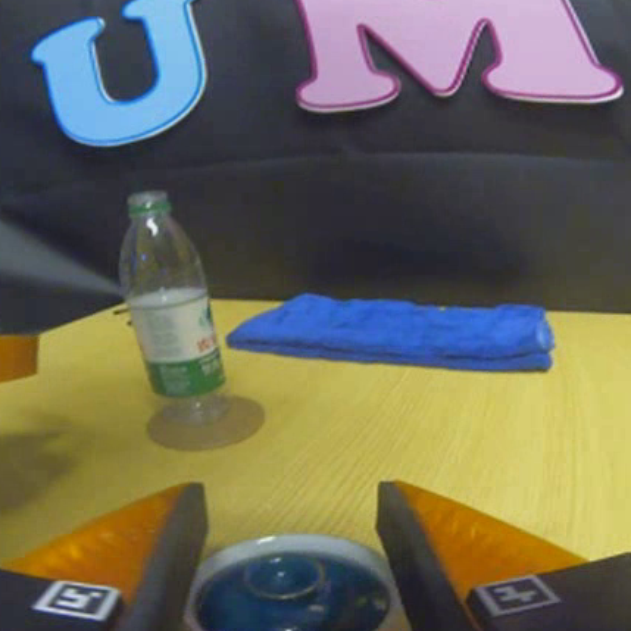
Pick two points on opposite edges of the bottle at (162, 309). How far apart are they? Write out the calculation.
Real size: about 6.4 cm
Opposite edges: (131, 318), (209, 298)
Size in the image = sqrt((209 - 131)^2 + (318 - 298)^2) = 81 px
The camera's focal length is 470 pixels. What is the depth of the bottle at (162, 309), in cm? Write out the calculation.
Distance = focal length * real size / size in the image = 470 * 6.4 / 81 = 37.1 cm
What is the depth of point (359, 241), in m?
0.61
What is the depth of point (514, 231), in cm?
52.2
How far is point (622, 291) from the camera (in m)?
0.50
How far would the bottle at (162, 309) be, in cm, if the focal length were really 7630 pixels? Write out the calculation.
Distance = focal length * real size / size in the image = 7630 * 6.4 / 81 = 602.9 cm
